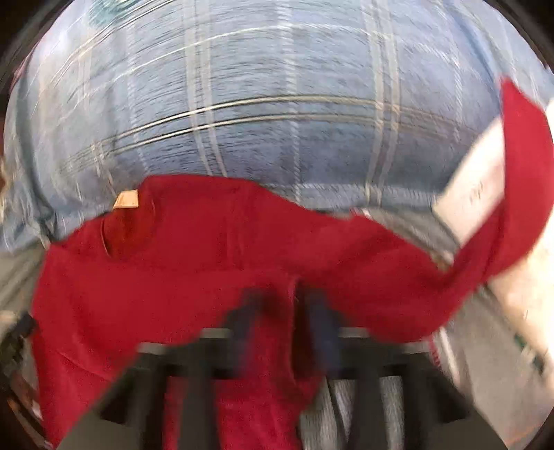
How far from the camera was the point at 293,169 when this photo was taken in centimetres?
18.3

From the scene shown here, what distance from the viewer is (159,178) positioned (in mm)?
188

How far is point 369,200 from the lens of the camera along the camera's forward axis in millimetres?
204

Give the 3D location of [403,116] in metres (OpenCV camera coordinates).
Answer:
(0.103, -0.101, 0.136)

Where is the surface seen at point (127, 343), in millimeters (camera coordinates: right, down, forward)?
(-110, 77, 111)

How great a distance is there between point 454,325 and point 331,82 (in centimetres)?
21.4

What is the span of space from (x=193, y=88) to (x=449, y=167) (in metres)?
0.248

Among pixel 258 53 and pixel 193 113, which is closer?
pixel 258 53

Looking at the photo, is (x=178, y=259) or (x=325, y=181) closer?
(x=178, y=259)

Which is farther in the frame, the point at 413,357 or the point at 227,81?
the point at 227,81

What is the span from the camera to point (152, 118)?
0.151 m

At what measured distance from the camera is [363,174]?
0.181 metres

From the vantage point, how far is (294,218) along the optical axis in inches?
7.39

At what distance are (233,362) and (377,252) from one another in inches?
5.22

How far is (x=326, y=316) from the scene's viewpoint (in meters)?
0.089

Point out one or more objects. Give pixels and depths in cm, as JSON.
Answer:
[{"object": "red shirt", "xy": [208, 260], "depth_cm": 16.7}]

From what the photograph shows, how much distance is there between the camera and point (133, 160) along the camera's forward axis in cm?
17.4

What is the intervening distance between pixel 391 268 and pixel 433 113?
0.462ft
